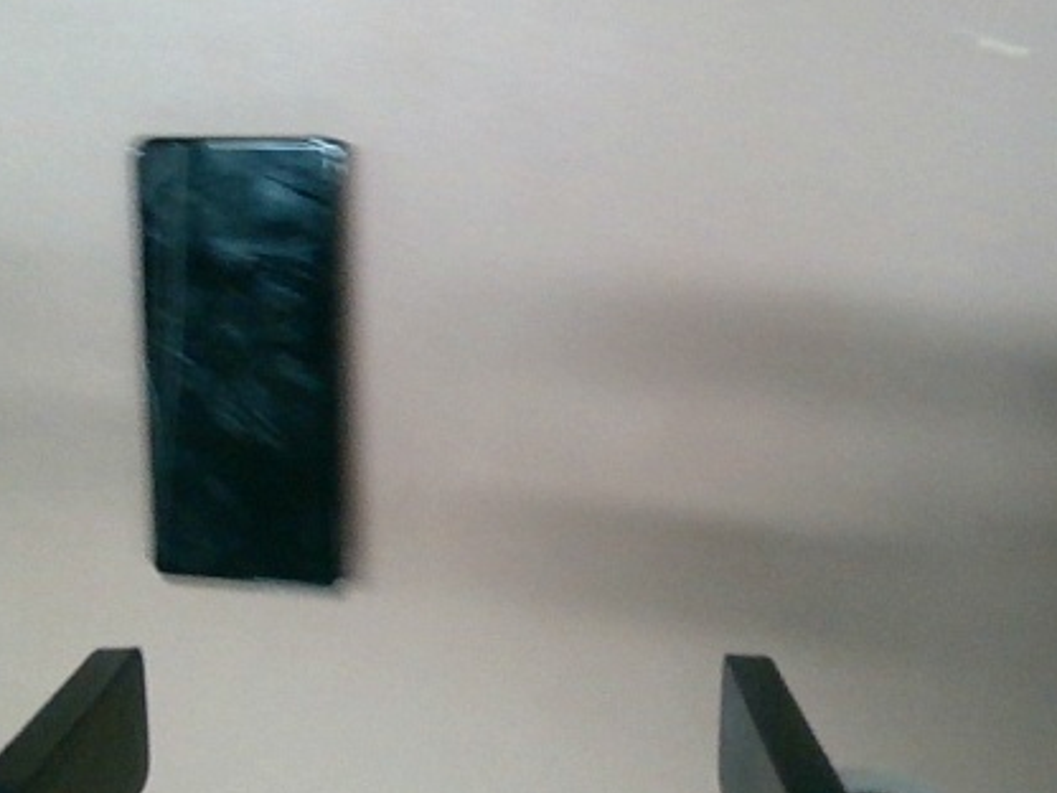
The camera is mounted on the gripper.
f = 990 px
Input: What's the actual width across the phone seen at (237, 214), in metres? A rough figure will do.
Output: 0.07 m
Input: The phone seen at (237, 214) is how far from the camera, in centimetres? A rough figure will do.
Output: 33 cm
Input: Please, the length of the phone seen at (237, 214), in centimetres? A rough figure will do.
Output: 16 cm
